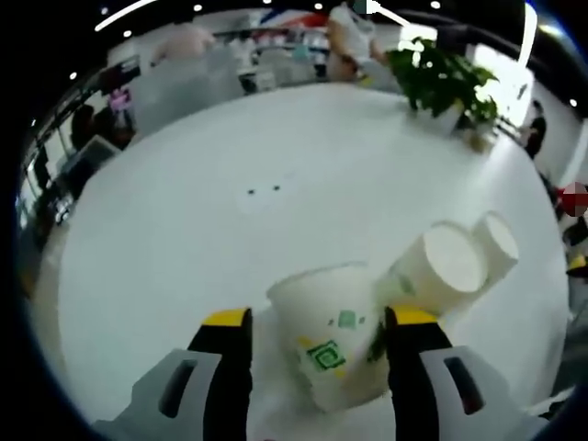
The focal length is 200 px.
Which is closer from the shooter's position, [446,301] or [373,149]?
[446,301]

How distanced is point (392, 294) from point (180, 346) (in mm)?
185

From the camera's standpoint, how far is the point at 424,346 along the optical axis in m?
0.06

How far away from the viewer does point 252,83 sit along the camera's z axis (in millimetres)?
1777

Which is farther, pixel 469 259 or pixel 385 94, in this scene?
pixel 385 94

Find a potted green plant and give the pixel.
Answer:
(444, 78)

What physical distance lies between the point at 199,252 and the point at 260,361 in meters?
0.13

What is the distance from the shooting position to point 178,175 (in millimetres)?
285

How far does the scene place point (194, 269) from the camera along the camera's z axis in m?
0.17

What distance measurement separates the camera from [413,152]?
1.146 feet

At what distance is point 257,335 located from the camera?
0.14 metres

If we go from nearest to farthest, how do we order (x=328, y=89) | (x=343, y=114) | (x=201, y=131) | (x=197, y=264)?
(x=197, y=264) → (x=201, y=131) → (x=343, y=114) → (x=328, y=89)

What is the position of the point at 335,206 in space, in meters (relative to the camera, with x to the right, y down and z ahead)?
(0.027, -0.024, 0.238)

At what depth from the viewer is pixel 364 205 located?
0.24 meters

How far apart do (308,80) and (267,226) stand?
240.0cm

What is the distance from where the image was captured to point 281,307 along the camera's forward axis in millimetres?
104

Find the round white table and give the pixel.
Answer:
(277, 146)

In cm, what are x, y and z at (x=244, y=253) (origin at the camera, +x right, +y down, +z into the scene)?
(-7.1, 2.8, 19.2)

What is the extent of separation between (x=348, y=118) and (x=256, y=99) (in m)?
0.38
